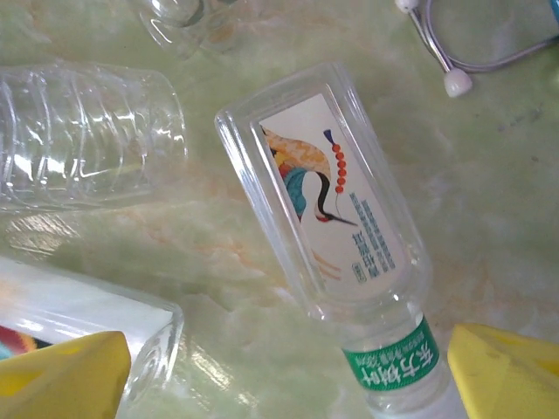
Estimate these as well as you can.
Input: The bottle at (300, 140) — how far ahead of the fingertips along the approach axis?
A) 27 millimetres
B) 57 millimetres
C) 13 millimetres
Output: B)
Input: Left/right offset of the bottle at (300, 140) with respect to the end effector?
Output: right: 5 millimetres
